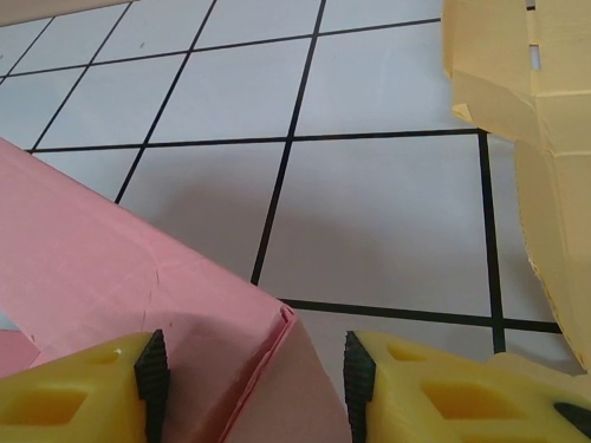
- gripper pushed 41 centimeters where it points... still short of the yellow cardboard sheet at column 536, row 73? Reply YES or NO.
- NO
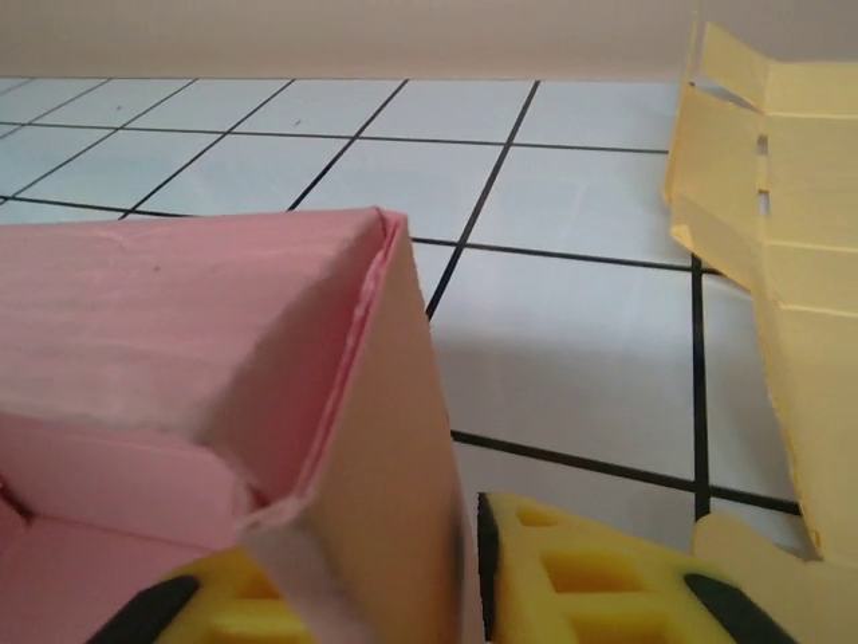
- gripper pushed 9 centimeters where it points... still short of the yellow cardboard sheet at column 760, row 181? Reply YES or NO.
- YES
